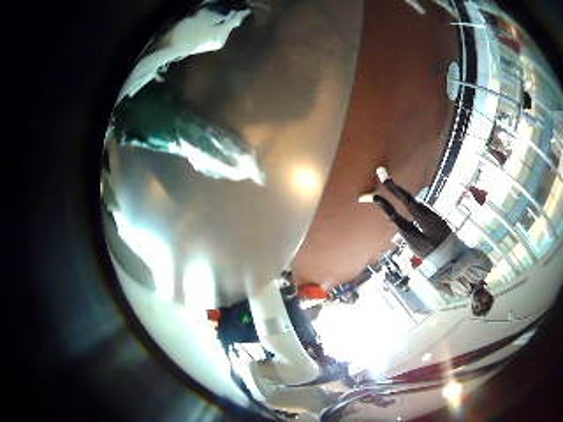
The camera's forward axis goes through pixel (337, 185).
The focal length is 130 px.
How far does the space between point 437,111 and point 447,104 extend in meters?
0.37

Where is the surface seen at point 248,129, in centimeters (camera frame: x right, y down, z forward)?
(-4.3, -2.7, 5.2)

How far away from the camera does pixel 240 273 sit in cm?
11.0

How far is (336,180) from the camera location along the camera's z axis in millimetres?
1189

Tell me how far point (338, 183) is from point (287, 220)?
3.703 feet

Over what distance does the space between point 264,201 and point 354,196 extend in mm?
1379

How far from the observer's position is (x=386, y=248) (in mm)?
3696

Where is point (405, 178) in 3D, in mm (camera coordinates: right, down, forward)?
(981, -107, 1791)

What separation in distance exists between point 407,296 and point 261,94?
6.10 metres

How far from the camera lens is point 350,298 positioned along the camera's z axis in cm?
367.0

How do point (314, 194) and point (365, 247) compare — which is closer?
point (314, 194)

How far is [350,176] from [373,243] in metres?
2.15

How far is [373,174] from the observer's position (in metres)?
1.39

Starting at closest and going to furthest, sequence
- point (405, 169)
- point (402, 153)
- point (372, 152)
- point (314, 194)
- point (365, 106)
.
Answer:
point (314, 194)
point (365, 106)
point (372, 152)
point (402, 153)
point (405, 169)

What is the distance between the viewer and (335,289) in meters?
3.88

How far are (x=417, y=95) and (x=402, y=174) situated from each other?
1.00m

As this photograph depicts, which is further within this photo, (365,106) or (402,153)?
(402,153)

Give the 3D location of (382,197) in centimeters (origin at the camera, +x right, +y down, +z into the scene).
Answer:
(48.1, 13.0, 138.0)

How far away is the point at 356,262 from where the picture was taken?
3.04 m

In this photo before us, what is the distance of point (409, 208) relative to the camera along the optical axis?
1109 millimetres

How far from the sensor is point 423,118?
1.27 meters

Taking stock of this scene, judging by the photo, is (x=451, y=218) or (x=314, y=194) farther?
(x=451, y=218)

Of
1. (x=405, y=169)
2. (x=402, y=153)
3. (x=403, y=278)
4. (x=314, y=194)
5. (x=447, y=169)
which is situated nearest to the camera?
(x=314, y=194)
